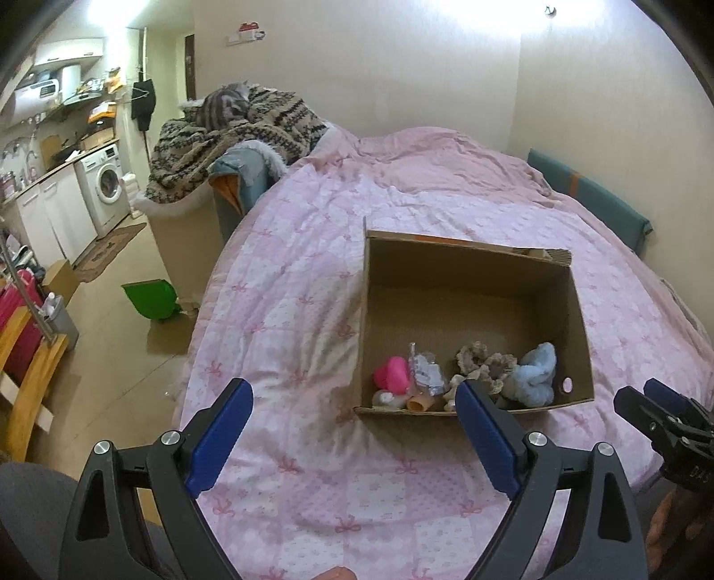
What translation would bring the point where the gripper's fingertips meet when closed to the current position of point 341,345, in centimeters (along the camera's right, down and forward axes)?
(-1.7, 2.2, 24.0)

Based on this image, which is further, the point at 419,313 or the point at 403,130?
the point at 403,130

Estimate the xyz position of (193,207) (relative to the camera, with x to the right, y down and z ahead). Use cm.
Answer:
(-44.0, -26.3, 62.6)

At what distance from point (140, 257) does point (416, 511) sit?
2029mm

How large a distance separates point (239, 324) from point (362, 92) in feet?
5.238

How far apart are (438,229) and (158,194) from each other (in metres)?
0.823

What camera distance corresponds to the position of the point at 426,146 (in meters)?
1.296

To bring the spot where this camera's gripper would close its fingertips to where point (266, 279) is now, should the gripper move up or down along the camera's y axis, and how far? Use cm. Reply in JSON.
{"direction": "up", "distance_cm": 7.3}

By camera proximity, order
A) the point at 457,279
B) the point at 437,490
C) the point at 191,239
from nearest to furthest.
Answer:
the point at 437,490, the point at 457,279, the point at 191,239

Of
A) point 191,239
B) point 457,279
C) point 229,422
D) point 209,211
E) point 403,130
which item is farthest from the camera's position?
point 403,130

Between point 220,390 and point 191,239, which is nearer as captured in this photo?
point 220,390

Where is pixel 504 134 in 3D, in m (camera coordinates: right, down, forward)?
(1.065, -1.197, 1.468)

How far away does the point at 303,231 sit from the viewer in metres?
0.547

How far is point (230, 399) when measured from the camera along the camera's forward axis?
0.304 ft

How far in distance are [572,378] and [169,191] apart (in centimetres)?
99.4

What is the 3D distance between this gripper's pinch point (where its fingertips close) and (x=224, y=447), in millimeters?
70

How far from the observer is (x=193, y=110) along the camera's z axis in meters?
0.692

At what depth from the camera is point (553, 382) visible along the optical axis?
0.977ft

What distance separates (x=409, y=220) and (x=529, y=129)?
151.9 cm

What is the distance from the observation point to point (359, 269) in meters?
0.499

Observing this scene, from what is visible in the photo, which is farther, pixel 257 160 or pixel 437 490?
pixel 257 160

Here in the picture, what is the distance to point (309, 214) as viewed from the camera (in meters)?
0.602

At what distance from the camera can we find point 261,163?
22.34 inches

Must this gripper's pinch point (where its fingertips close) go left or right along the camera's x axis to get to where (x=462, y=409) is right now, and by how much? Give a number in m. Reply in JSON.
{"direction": "right", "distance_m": 0.046}

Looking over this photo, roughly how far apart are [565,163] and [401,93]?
3.531 feet

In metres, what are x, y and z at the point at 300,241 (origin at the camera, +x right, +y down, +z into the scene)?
(-0.104, -0.121, 0.521)

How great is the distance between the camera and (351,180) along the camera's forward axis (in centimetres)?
86.3
